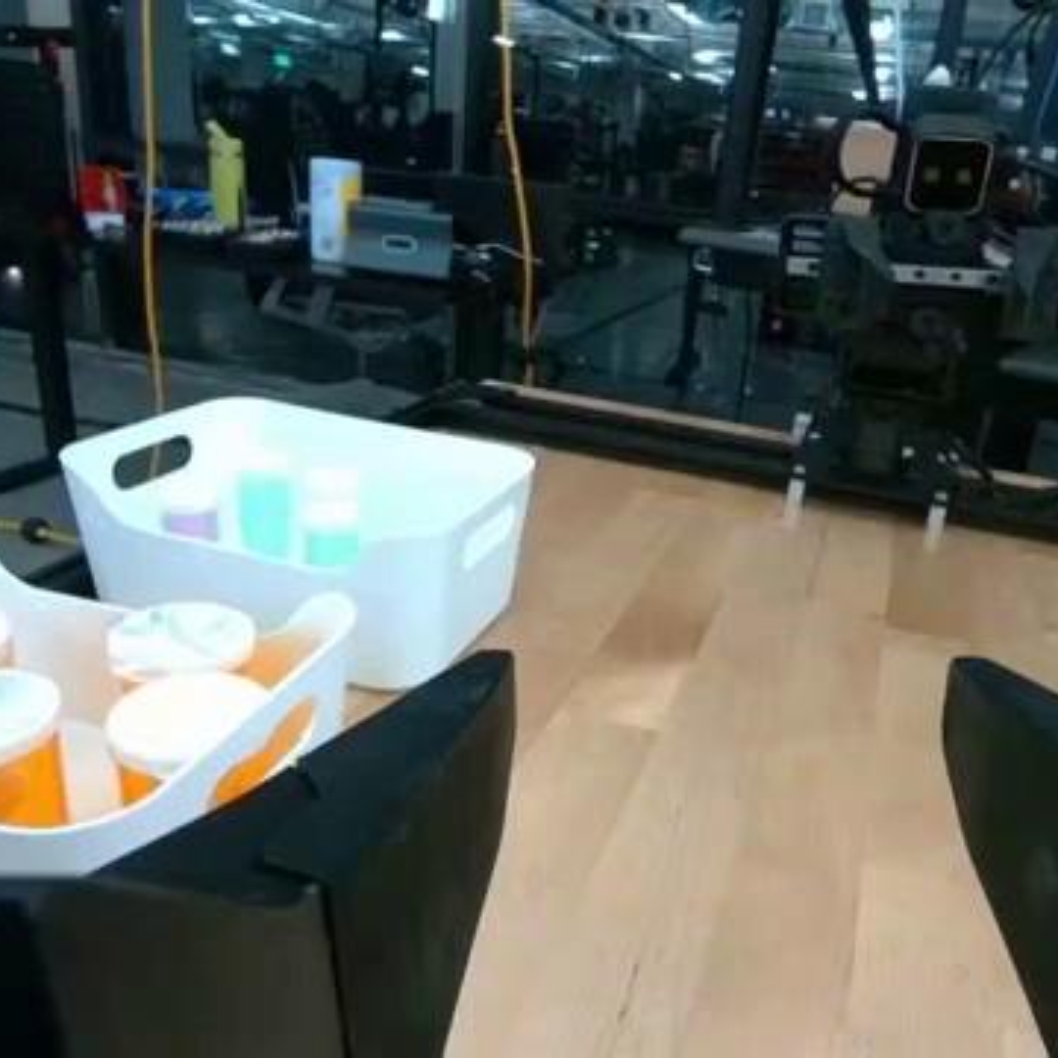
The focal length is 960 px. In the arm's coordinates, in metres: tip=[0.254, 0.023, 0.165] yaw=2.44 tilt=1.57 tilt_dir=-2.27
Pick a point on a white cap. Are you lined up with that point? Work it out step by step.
White cap: at (180, 715)
Spot straight below the gripper: below the picture
Offset right in the picture ≈ -0.136 m
Offset up in the picture ≈ 0.148 m
Picture right, in the arm's axes = (cos(yaw), sin(yaw)) = (cos(2.44), sin(2.44)) = (-0.764, 0.645)
Picture up, in the arm's axes = (-sin(yaw), cos(yaw)) = (-0.645, -0.764)
Move = offset right · picture right + offset up · picture up = -0.136 · (-0.764, 0.645) + 0.148 · (-0.645, -0.764) = (0.008, -0.201) m
Goal = tip + move = (0.254, 0.023) + (0.008, -0.201) = (0.262, -0.178) m
Distance to move = √(0.008² + (-0.201)²) = 0.201 m
Lined up (within 0.02 m)? 0.201 ≥ 0.02, so no
